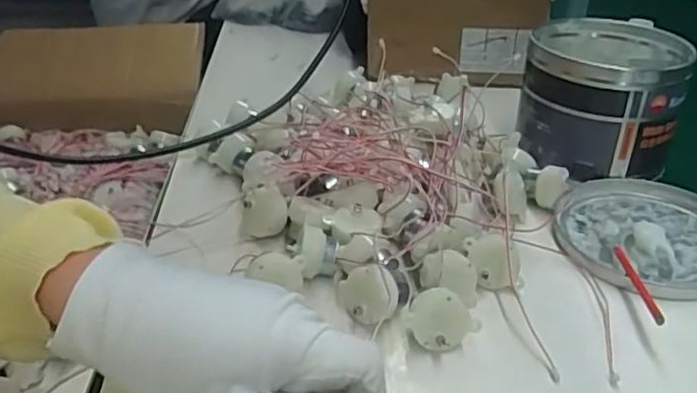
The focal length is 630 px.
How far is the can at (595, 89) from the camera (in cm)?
53.5
